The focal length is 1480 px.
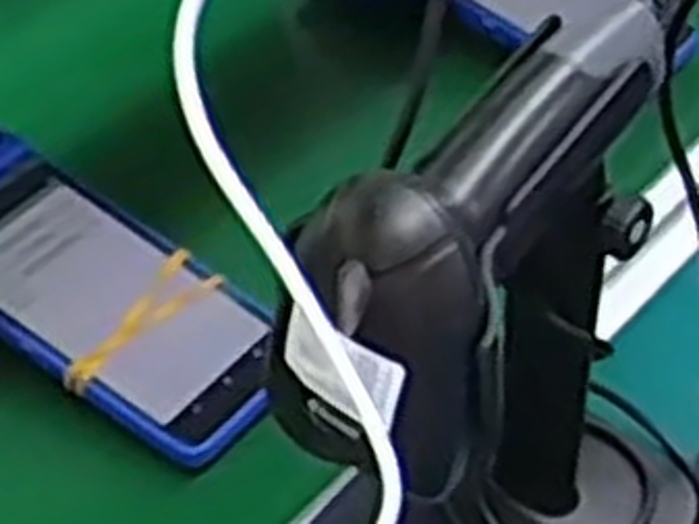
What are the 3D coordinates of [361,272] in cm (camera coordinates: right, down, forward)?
(0.3, 0.3, 38.5)

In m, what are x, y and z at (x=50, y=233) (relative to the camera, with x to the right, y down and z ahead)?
(-0.129, -0.012, 0.672)

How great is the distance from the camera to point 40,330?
2.101 feet

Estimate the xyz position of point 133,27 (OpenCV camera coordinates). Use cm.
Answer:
(-14.0, -15.3, 102.3)

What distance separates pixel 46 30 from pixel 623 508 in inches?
23.75

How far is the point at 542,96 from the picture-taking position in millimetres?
415

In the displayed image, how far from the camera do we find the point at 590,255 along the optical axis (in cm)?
46.6

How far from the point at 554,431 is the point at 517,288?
0.255ft

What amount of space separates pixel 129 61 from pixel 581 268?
568 mm

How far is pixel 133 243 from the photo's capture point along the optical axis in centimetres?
67.9

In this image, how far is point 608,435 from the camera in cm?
59.6

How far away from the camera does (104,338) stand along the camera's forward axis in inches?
25.25

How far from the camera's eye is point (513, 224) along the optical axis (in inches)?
16.09

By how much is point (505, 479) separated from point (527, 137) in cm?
19.8

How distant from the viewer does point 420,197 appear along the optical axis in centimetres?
38.3

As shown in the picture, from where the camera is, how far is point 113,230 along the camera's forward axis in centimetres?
68.1
